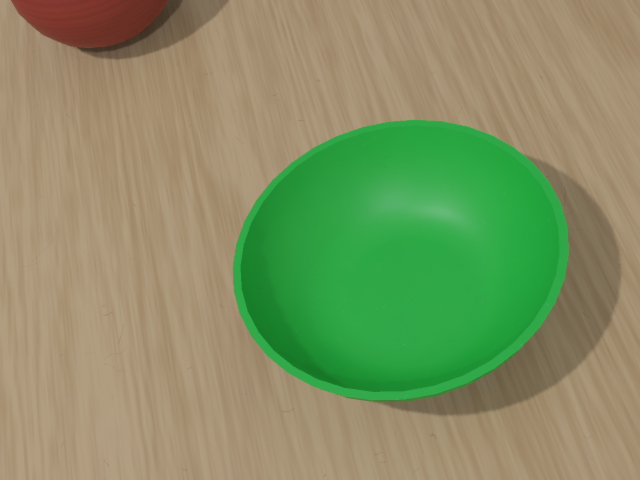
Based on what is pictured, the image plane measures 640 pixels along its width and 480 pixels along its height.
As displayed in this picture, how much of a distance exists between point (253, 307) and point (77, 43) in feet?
0.608

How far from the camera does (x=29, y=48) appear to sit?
532mm

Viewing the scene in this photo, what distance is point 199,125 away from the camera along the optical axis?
1.565ft

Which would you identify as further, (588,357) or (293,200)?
(293,200)

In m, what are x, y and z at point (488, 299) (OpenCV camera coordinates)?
(0.062, 0.022, 0.390)

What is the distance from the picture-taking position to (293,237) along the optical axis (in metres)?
0.409

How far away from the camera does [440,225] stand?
41.3 cm

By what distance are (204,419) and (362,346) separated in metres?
0.064

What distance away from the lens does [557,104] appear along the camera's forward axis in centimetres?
44.2

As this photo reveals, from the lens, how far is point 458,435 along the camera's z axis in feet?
1.202

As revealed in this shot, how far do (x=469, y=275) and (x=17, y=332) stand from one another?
0.182m

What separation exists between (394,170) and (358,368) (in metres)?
0.083

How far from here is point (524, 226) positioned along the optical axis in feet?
1.277

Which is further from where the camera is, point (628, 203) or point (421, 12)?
point (421, 12)

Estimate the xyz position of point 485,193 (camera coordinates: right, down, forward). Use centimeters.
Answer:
(6.2, -1.8, 40.3)

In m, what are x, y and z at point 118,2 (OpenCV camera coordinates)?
(-0.090, -0.106, 0.476)

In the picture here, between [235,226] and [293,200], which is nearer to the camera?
[293,200]

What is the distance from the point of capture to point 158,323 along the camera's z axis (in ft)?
1.376

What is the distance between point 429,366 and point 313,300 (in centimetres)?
5.3

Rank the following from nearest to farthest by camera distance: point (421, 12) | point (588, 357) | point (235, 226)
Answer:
point (588, 357)
point (235, 226)
point (421, 12)

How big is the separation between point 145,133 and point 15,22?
11.9cm

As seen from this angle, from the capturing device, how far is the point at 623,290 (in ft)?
1.265

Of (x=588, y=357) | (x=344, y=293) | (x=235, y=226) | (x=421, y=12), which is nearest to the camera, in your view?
(x=588, y=357)
